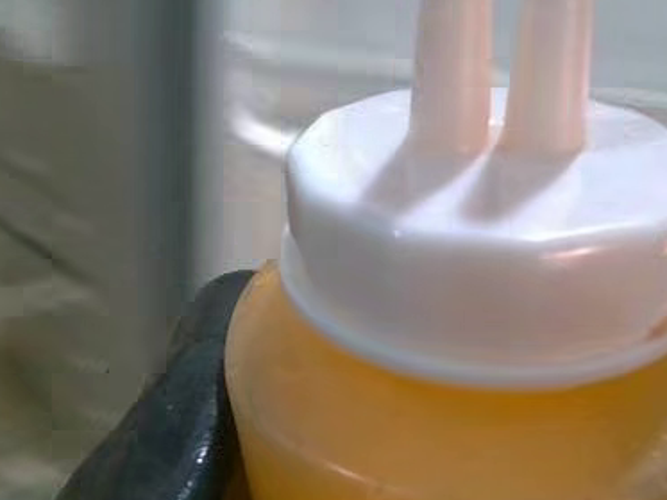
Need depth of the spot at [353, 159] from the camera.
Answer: About 6.2 cm from the camera.
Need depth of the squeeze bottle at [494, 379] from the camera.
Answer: About 5.4 cm from the camera.
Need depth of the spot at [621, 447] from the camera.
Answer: About 5.5 cm from the camera.
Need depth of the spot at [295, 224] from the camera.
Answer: About 6.1 cm from the camera.
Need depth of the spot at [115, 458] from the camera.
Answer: About 6.0 cm from the camera.
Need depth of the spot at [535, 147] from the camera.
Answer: About 6.1 cm from the camera.
